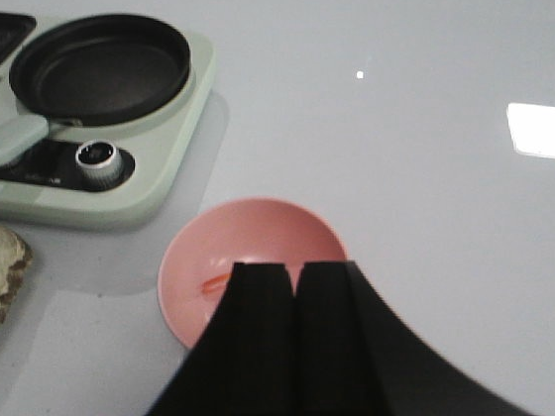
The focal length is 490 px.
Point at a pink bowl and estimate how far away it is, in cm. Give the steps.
Location: (250, 230)
Opposite edges: (160, 301), (313, 214)
Apparent span = √((313 - 160)² + (301 - 214)²) = 176 px
Physical span ≈ 12.8 cm
Depth = focal length · physical span / apparent span = 490 · 12.8 / 176 = 35.6 cm
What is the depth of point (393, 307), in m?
0.390
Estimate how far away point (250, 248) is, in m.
0.396
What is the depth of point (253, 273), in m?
0.106
